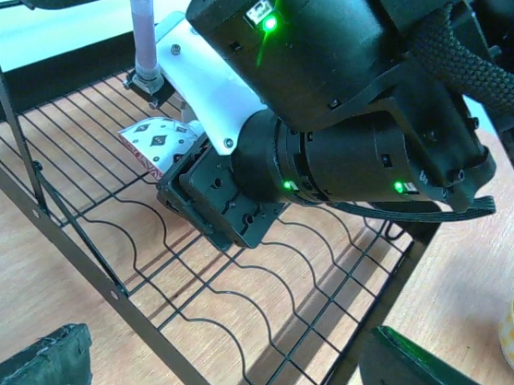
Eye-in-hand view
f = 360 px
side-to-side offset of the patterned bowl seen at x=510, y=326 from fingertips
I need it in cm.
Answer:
right 25.1 centimeters
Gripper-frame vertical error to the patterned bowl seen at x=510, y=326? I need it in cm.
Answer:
down 15.3 centimeters
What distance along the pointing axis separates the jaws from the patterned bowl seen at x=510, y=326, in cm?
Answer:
approx. 17.7 centimeters
